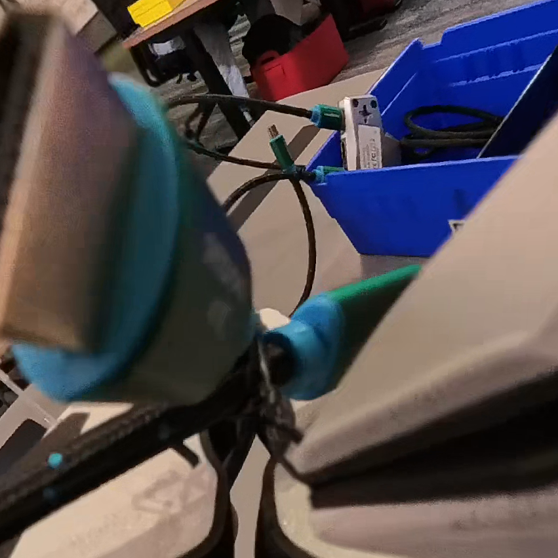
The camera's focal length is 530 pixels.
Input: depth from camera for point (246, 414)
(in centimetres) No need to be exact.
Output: 8 centimetres.
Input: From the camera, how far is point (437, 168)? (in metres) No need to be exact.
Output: Close to 0.39 metres.
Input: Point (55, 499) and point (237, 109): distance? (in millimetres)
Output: I'd say 2910 millimetres.
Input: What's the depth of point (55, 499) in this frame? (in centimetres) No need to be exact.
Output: Looks like 6 centimetres.
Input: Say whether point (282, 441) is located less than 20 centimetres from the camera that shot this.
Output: yes
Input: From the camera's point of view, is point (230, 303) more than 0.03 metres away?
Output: yes
